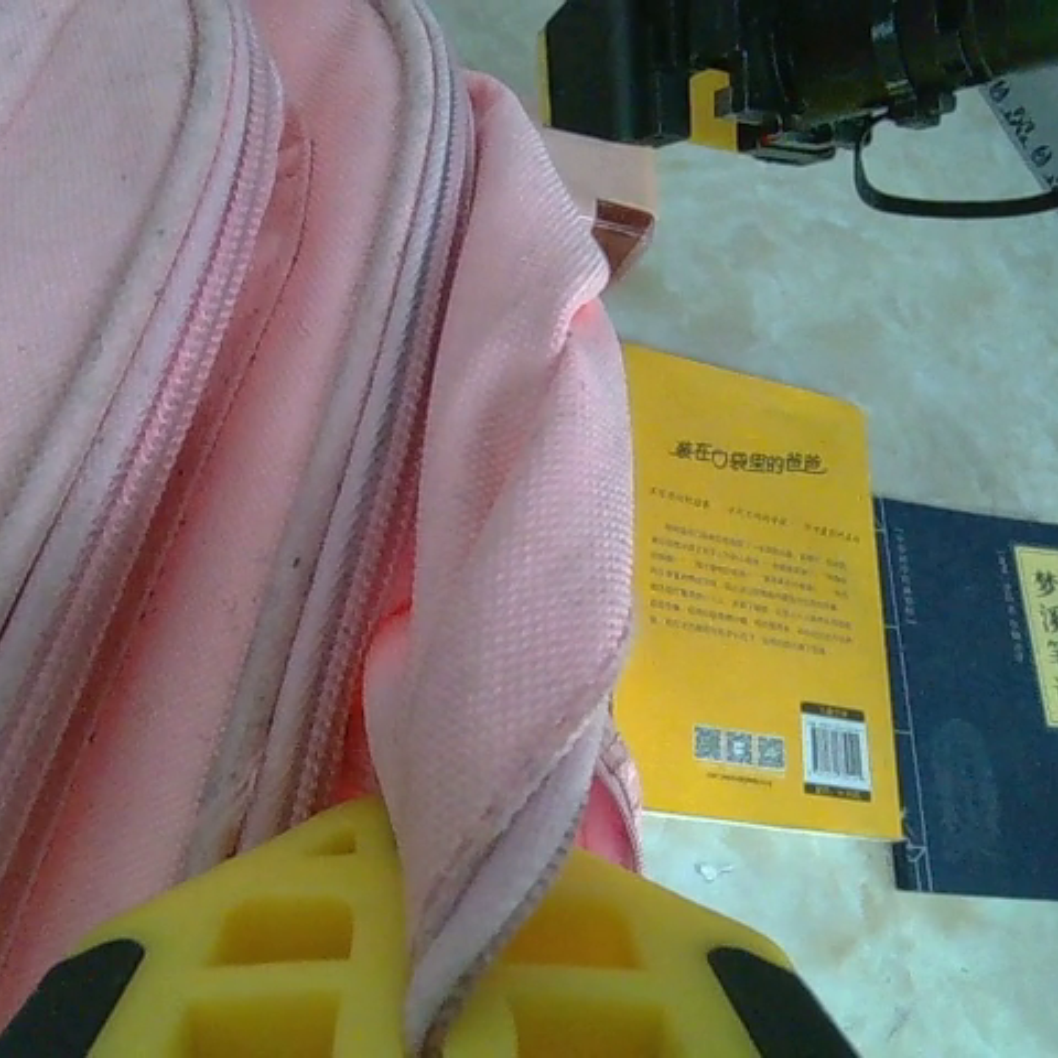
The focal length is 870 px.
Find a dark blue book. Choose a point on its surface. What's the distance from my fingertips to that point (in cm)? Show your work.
Where the fingertips would meet: at (424, 852), depth ~ 9.4 cm
Dark blue book: at (1017, 772), depth ~ 39.6 cm
Forward = object depth - fingertip depth = 39.6 - 9.4 = 30.2 cm
Right of the fingertips ~ 27.6 cm
Down from the fingertips ~ 7.5 cm
Total distance = sqrt(forward**2 + right**2 + down**2) = sqrt(30.2**2 + 27.6**2 + 7.5**2) = 41.6 cm
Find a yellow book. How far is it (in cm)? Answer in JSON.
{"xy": [752, 710], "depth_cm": 36.3}
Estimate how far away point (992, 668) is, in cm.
41.2
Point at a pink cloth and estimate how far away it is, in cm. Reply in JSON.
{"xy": [179, 406], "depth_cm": 10.4}
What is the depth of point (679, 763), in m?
0.35
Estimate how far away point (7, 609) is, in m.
0.10
